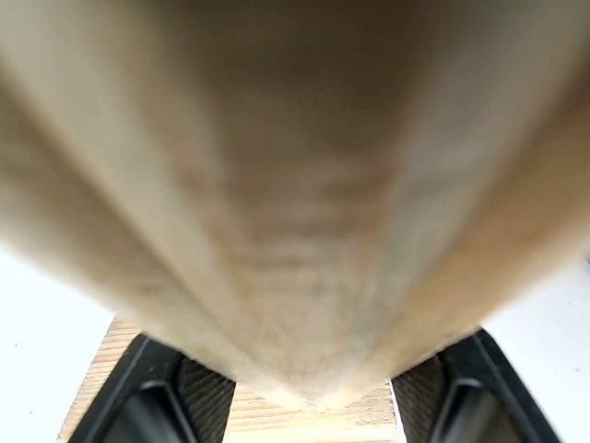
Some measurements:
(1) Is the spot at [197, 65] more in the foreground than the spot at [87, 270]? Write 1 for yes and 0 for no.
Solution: 1
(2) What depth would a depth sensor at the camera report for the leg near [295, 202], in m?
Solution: 0.044
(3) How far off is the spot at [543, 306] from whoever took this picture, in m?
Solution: 0.214
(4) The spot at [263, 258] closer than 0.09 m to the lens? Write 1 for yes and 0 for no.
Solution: 1
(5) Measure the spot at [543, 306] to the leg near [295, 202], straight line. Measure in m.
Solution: 0.257
